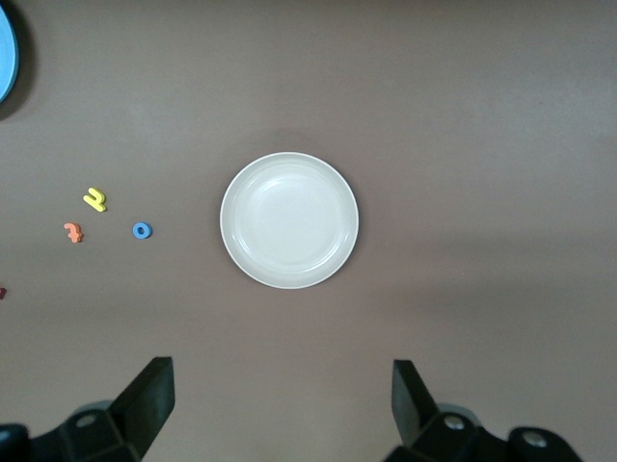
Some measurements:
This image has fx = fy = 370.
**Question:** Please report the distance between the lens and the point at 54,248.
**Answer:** about 58.0 cm

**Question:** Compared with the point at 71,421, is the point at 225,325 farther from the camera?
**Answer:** yes

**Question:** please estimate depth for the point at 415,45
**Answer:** about 51.0 cm

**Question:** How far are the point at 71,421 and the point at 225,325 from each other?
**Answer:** about 50.4 cm

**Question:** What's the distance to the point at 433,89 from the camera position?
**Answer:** about 51.9 cm

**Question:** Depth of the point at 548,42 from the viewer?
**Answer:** about 50.4 cm

